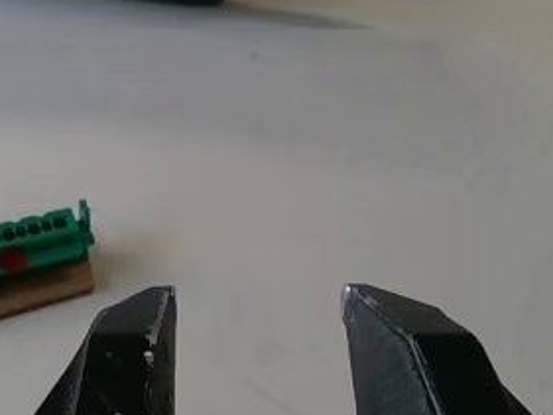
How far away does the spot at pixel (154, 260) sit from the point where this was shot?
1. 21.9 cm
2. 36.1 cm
1.
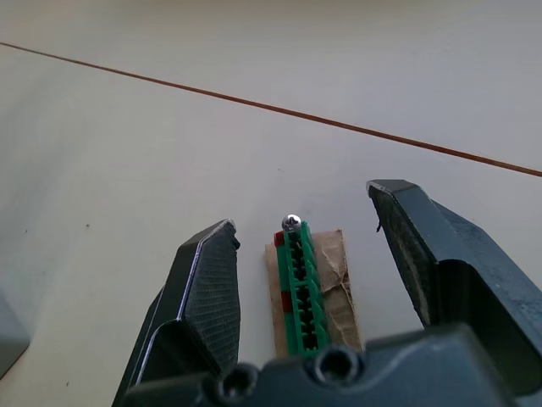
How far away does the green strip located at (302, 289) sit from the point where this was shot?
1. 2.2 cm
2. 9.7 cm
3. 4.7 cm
2.
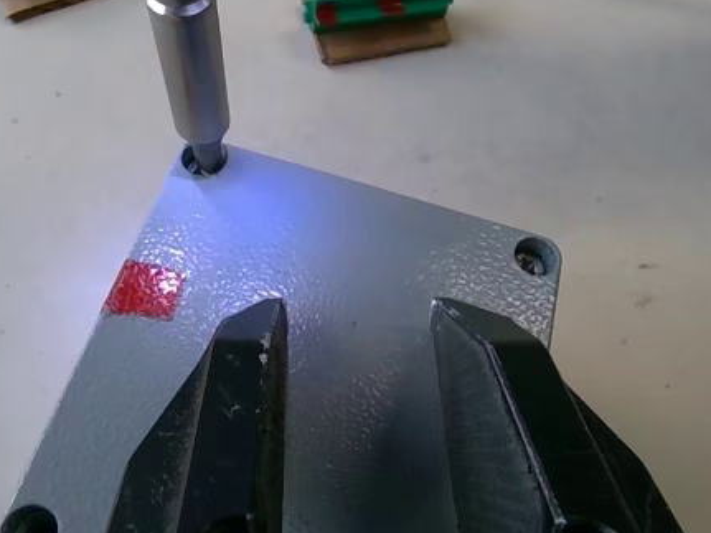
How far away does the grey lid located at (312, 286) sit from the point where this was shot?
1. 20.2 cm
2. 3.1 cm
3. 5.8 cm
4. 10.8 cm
4.
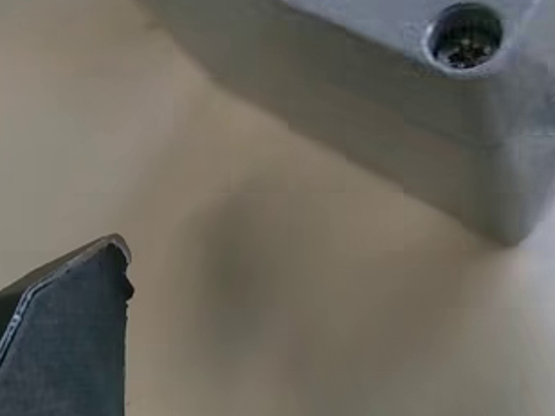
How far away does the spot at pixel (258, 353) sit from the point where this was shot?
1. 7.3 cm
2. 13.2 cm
2.
